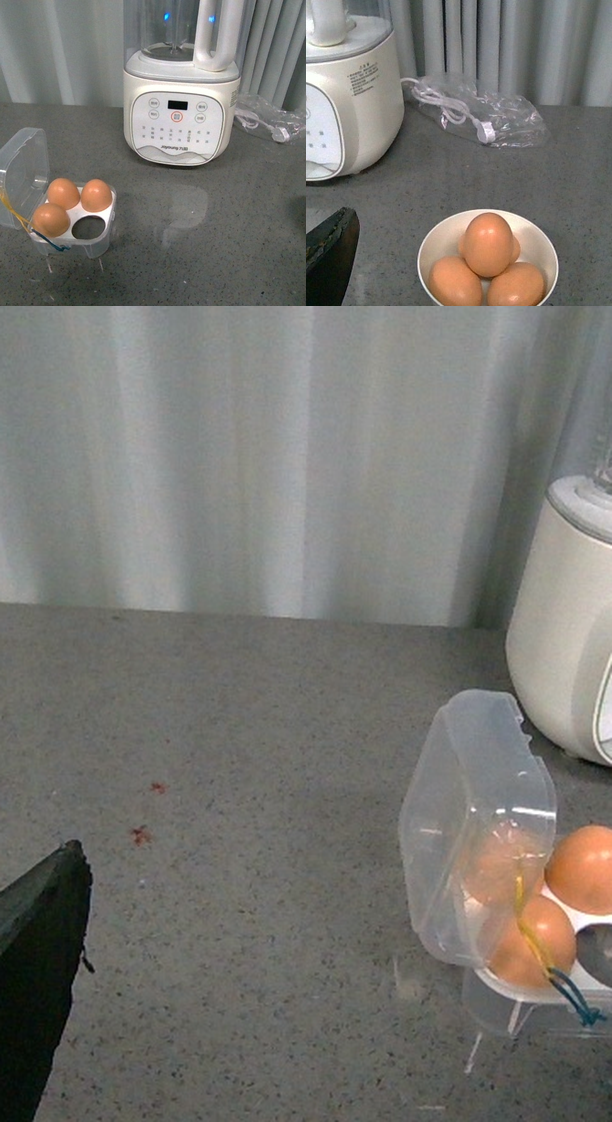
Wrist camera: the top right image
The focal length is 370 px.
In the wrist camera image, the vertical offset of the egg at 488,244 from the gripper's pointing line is 15.0 centimetres down.
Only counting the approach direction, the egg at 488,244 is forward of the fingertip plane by 13.4 centimetres.
